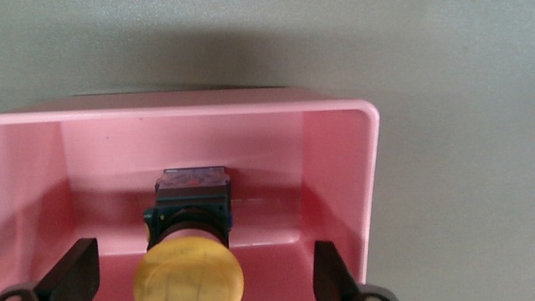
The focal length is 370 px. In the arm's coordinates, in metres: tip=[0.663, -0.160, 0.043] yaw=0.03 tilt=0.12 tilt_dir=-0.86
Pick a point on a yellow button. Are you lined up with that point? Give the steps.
Yellow button: pixel (189, 284)
Spot straight below the gripper: (209, 250)
Gap right in the picture ~ -0.008 m
Gap up in the picture ~ 0.010 m (measured in the arm's xy plane; from this camera angle, the point appears below the landing spot)
Picture right, in the arm's axes = (cos(yaw), sin(yaw)) = (cos(0.03), sin(0.03)) = (1.000, 0.030)
Picture up, in the arm's axes = (-sin(yaw), cos(yaw)) = (-0.030, 1.000)
Move = gap right * picture right + gap up * picture up = -0.008 * (1.000, 0.030) + 0.010 * (-0.030, 1.000) = (-0.008, 0.010) m
Target = tip + move = (0.663, -0.160) + (-0.008, 0.010) = (0.655, -0.150) m
Distance to move = sqrt((-0.008)**2 + 0.010**2) = 0.013 m
Lined up (within 0.02 m)? 0.013 < 0.02, so yes
